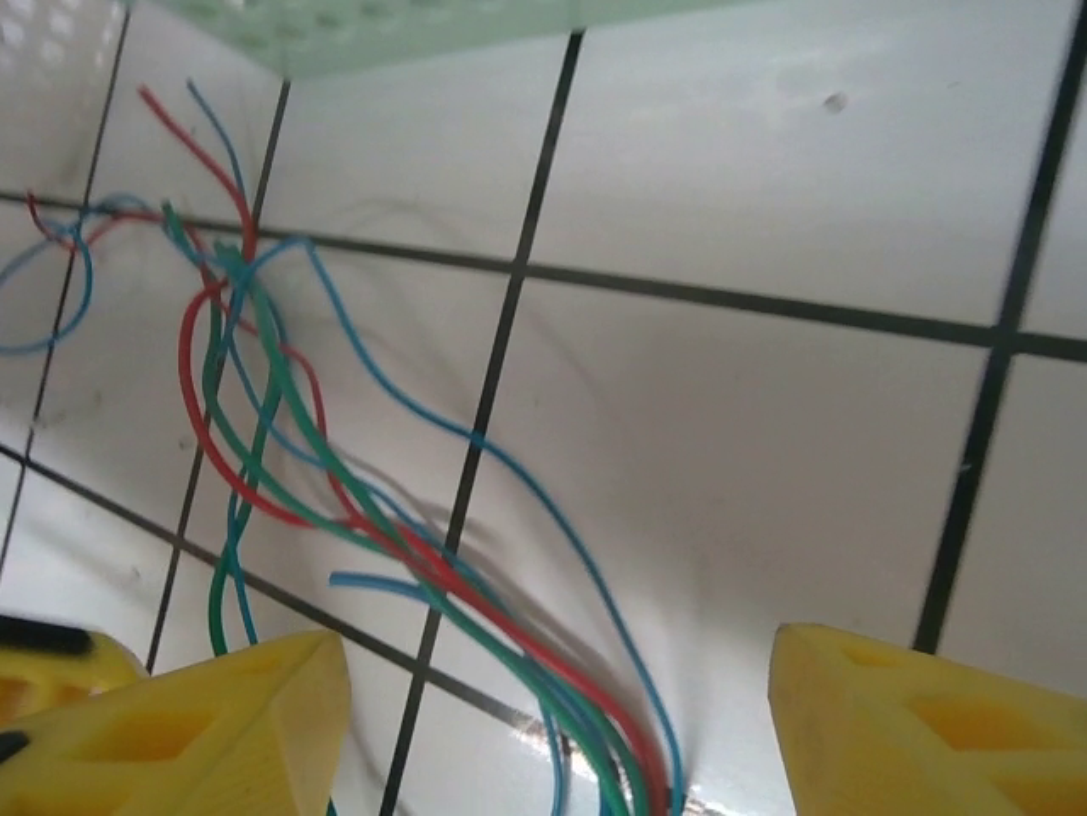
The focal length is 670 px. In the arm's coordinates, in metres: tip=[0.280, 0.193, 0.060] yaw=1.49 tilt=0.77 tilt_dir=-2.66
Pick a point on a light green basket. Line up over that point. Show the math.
Light green basket: at (303, 38)
Where the gripper would land: (668, 619)
Gap right in the picture ≈ -0.082 m
Gap up in the picture ≈ 0.146 m
Picture right, in the arm's axes = (cos(yaw), sin(yaw)) = (cos(1.49), sin(1.49)) = (0.081, 0.997)
Picture up, in the arm's axes = (-sin(yaw), cos(yaw)) = (-0.997, 0.081)
Move = gap right · picture right + gap up · picture up = -0.082 · (0.081, 0.997) + 0.146 · (-0.997, 0.081) = (-0.152, -0.070) m
Target = tip + move = (0.280, 0.193) + (-0.152, -0.070) = (0.128, 0.123) m
Distance to move = √((-0.152)² + (-0.070)²) = 0.167 m
Lined up before moving (within 0.02 m)? 0.167 ≥ 0.02, so no
